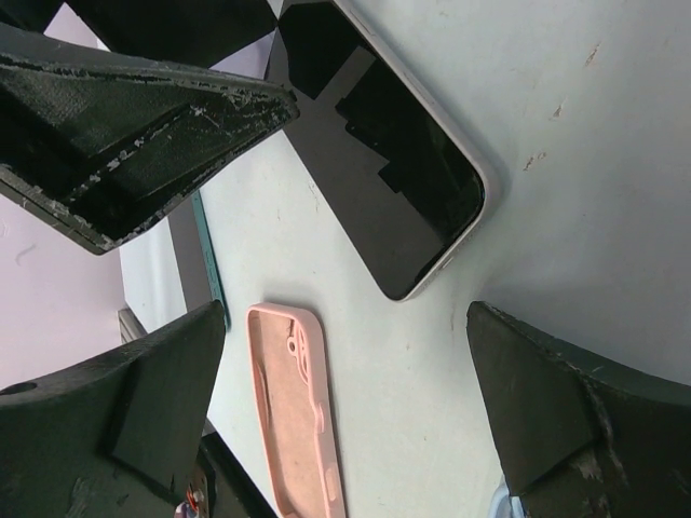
depth at the point at (495, 330) - 12.3 cm
farther from lens, the point at (610, 101) or the point at (312, 489) - The point at (312, 489)
camera range to the point at (355, 63) - 17.2 cm
proximity winner the point at (514, 385) vs the point at (57, 194) - The point at (514, 385)
distance from camera to the point at (150, 147) - 14.4 cm
